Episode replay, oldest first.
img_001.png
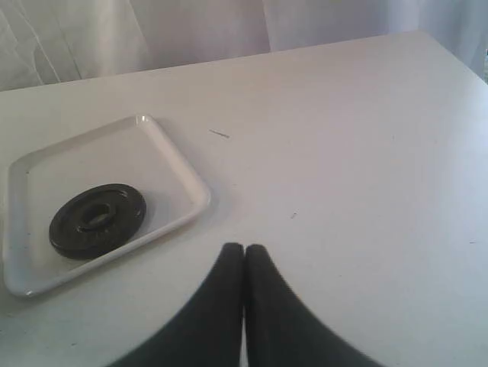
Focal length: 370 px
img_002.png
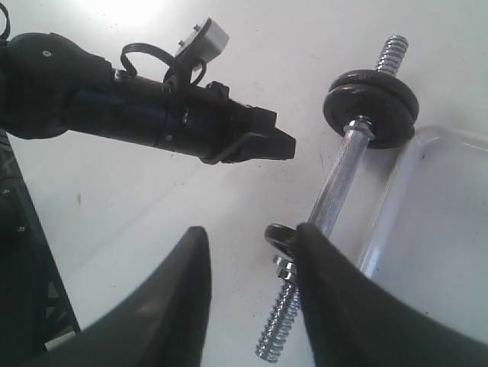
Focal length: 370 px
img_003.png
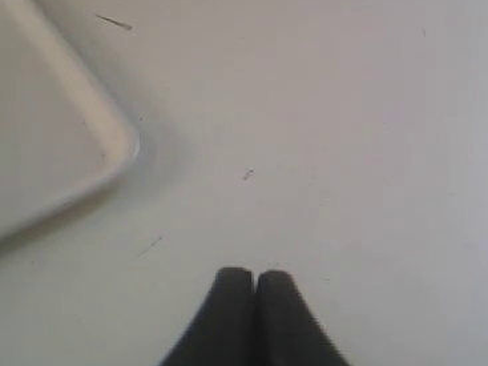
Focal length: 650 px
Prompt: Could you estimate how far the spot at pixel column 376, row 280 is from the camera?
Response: 11.1 in

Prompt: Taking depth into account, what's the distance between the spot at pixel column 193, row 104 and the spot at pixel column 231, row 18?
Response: 3.6 in

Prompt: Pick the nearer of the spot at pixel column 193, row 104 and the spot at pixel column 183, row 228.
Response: The spot at pixel column 183, row 228

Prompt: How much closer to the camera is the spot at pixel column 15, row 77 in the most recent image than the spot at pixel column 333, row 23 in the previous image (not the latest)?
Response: 4.1 in

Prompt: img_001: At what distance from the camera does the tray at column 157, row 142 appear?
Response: 19.6 in

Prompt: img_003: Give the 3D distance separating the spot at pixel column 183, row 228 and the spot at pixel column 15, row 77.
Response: 7.1 in

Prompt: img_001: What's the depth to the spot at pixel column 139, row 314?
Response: 11.4 in

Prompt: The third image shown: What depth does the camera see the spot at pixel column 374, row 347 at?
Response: 10.2 in

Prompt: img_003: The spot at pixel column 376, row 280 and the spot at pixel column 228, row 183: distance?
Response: 3.6 in

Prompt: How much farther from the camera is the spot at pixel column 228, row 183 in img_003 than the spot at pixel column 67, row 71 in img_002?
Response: 2.7 in

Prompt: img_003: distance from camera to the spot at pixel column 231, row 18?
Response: 17.2 in

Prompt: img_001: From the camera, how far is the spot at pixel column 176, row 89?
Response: 24.8 in

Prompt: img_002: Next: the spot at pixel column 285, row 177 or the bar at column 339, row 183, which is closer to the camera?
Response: The bar at column 339, row 183

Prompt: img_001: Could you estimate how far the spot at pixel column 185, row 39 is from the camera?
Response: 28.3 in

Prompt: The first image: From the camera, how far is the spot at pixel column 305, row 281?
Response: 11.3 in

